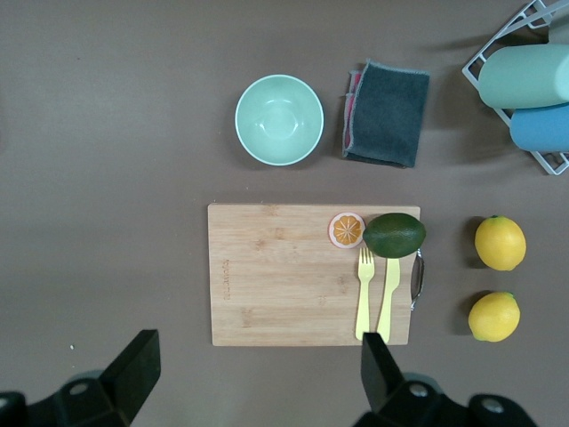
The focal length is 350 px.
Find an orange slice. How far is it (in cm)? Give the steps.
Pixel: (347, 226)
Endpoints: (346, 213), (346, 247)
Apparent size = 247 - 213 = 34 px
True size ~ 5.5 cm
Distance from the camera = focal length * true size / apparent size = 350 * 5.5 / 34 = 56.6 cm
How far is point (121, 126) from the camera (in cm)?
51.7
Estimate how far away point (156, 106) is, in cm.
51.3
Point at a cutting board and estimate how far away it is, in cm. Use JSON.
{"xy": [285, 286], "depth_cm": 55.6}
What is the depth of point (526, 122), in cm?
45.0
